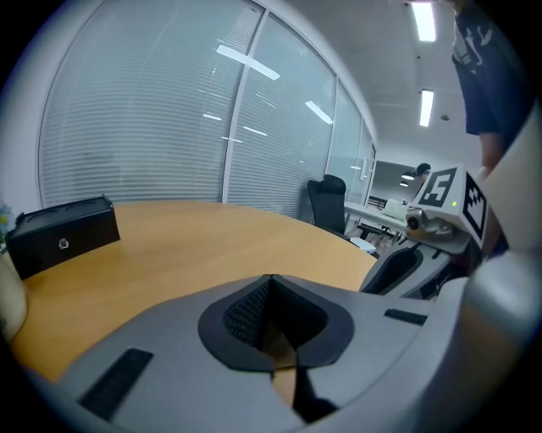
**Question:** Now determine: the spot at [216, 254] or the spot at [349, 195], which is farther from the camera?
**Answer:** the spot at [349, 195]

**Question:** Now determine: the spot at [155, 259] or the spot at [256, 106], which is farther from the camera?
**Answer:** the spot at [256, 106]

**Question:** Now determine: the spot at [323, 126] or the spot at [338, 243], which is farther from the camera?
**Answer:** the spot at [323, 126]

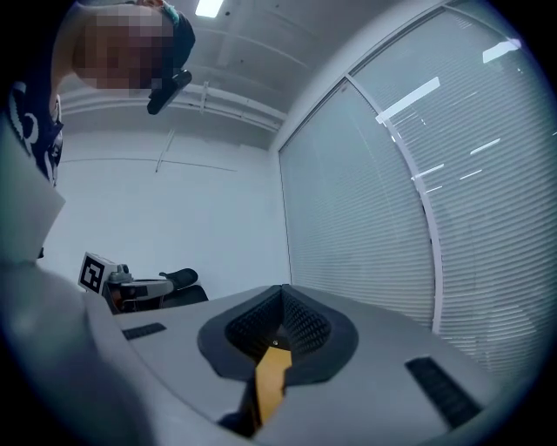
**Question:** Now determine: the spot at [268, 238] or the spot at [316, 279], which is farther from the camera?
**Answer:** the spot at [268, 238]

**Question:** Now determine: the spot at [339, 246] or the spot at [258, 245], which is farther from the camera?
**Answer:** the spot at [258, 245]

**Question:** Now determine: the spot at [267, 239] or the spot at [394, 293], which is farther from the camera?
**Answer:** the spot at [267, 239]

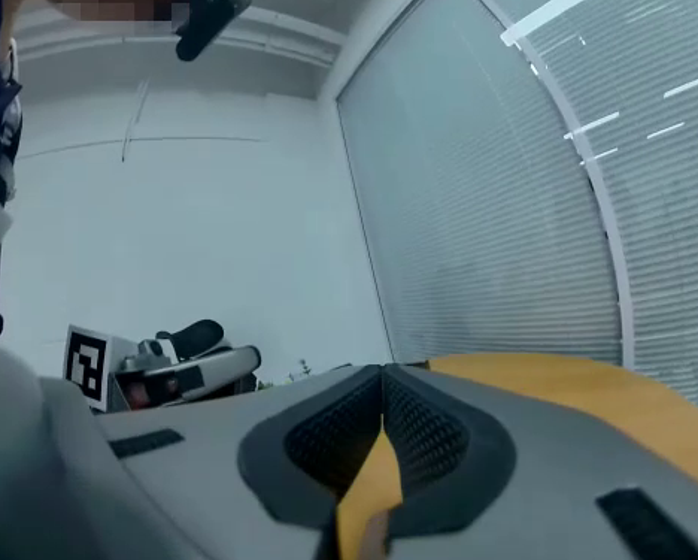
**Question:** Now determine: the spot at [233, 184] or the spot at [392, 76], which is farther from the camera?
**Answer:** the spot at [233, 184]

**Question:** Now determine: the spot at [424, 103] or the spot at [582, 345], which is farther from the camera?
**Answer:** the spot at [424, 103]

**Question:** Now determine: the spot at [215, 108] or the spot at [522, 179], which is farther from the camera?
**Answer:** the spot at [215, 108]

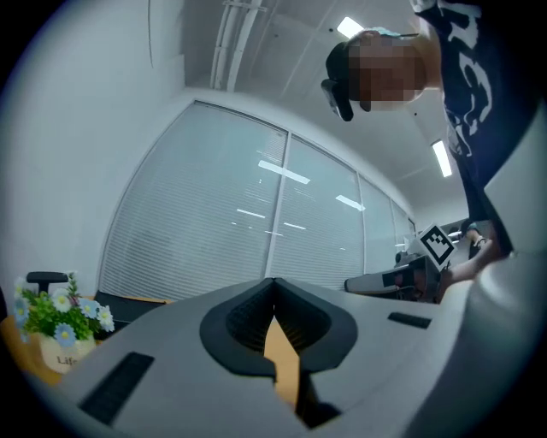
**Question:** Now determine: the spot at [179, 122] or the spot at [321, 163], which is farther from the camera?
**Answer:** the spot at [321, 163]

**Question:** Now determine: the spot at [360, 202] or the spot at [338, 281], which is farther from the camera?
**Answer:** the spot at [360, 202]

